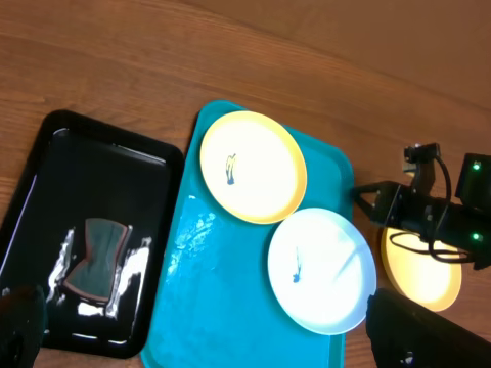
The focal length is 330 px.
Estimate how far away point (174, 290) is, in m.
0.44
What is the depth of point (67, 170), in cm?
43.4
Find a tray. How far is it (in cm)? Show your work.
Pixel: (82, 238)
Opposite edges: (48, 347), (121, 129)
Size in pixels = √((121 − 48)² + (347 − 129)²) = 230 px
Actual size ≈ 28.1 cm
Depth = focal length × actual size / size in pixels = 330 × 28.1 / 230 = 40.3 cm
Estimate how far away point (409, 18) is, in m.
0.62
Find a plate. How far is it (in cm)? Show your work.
Pixel: (321, 265)
Opposite edges: (322, 209), (322, 333)
Size in pixels = 333 − 209 = 124 px
Actual size ≈ 19.2 cm
Depth = focal length × actual size / size in pixels = 330 × 19.2 / 124 = 51.1 cm
